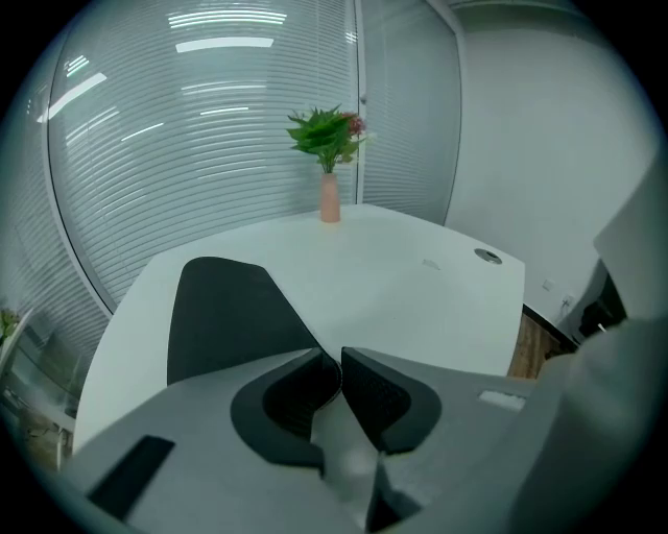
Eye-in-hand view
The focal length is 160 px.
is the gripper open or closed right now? it looks closed or almost closed, with the two black fingertips nearly touching.
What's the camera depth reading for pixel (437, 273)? 22.9 centimetres
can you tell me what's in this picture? a fisheye view from a gripper over a white table with a pink vase of green leaves and reddish flowers on it, in front of glass panels with blinds.
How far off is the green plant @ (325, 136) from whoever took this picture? 27.4 centimetres
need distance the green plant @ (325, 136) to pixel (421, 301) 35.5 centimetres
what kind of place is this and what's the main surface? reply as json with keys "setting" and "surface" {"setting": "office or meeting room", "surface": "white table"}
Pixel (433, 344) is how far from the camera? 13.3 centimetres
